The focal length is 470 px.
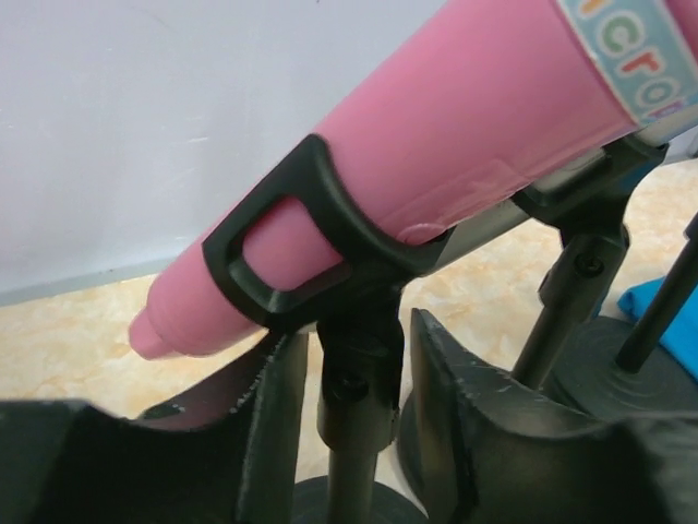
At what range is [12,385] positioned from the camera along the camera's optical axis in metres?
0.29

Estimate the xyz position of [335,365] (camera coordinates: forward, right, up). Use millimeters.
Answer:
(118, -3, -26)

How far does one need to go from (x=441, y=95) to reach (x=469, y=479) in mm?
61

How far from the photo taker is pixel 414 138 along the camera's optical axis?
0.08 meters

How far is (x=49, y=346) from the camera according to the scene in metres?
0.31

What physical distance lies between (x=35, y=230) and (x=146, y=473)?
0.38 metres

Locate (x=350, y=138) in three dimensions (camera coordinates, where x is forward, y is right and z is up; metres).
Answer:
(0.086, 0.000, 0.023)

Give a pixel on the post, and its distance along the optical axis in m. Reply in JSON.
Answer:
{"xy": [359, 415], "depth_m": 0.125}

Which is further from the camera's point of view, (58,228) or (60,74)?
(58,228)

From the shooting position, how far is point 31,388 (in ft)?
0.95

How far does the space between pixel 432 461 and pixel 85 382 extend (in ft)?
0.88

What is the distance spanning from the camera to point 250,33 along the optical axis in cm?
33.2

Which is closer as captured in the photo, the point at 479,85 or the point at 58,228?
the point at 479,85

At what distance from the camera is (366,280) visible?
9.5cm

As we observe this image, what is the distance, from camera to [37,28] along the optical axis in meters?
0.28

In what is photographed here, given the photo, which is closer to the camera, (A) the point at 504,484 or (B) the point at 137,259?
(A) the point at 504,484

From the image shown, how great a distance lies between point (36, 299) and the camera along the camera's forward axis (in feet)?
1.13

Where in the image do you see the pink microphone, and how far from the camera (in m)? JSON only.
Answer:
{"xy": [456, 141], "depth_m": 0.079}

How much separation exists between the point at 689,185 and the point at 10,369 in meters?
0.74
